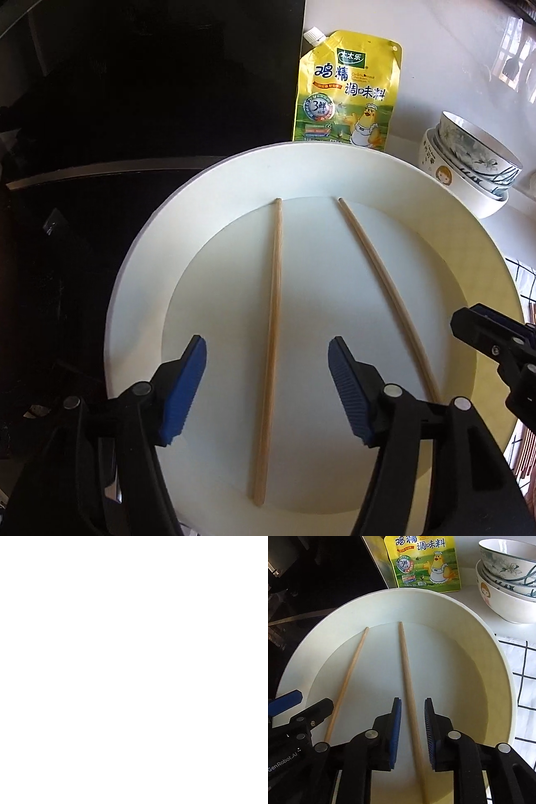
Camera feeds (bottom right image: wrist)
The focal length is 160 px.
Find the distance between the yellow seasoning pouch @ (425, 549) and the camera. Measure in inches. 8.9
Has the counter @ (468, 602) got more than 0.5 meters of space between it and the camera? No.
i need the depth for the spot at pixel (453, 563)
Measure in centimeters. 22.9
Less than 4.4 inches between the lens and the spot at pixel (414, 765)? No.
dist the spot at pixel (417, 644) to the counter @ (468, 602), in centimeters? 13.7
